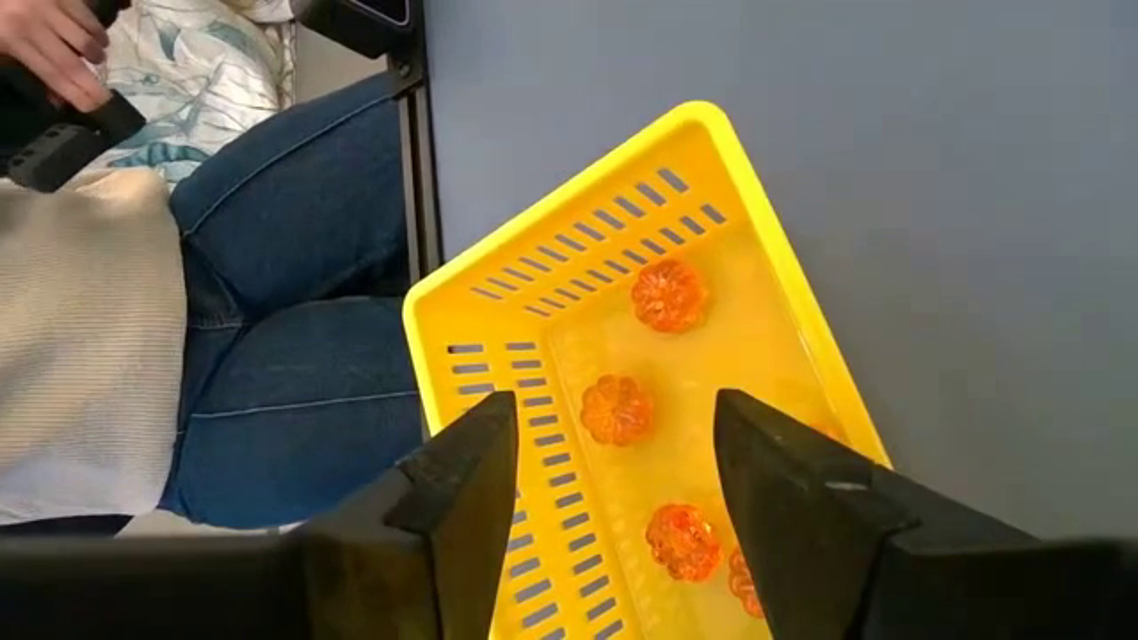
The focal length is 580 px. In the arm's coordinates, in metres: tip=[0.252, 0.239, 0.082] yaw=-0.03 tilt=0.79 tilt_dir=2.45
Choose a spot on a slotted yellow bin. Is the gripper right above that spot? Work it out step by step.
Slotted yellow bin: pixel (523, 326)
Going straight down, the gripper lands at: (772, 403)
Error right in the picture ≈ -0.082 m
Error up in the picture ≈ 0.026 m
Picture right, in the arm's axes = (cos(yaw), sin(yaw)) = (cos(-0.03), sin(-0.03)) = (1.000, -0.030)
Picture up, in the arm's axes = (-sin(yaw), cos(yaw)) = (0.030, 1.000)
Move = error right × picture right + error up × picture up = -0.082 × (1.000, -0.030) + 0.026 × (0.030, 1.000) = (-0.081, 0.028) m
Goal = tip + move = (0.252, 0.239) + (-0.081, 0.028) = (0.171, 0.267) m
Distance to move = √((-0.081)² + 0.028²) = 0.086 m
Lined up (within 0.02 m)? 0.086 ≥ 0.02, so no
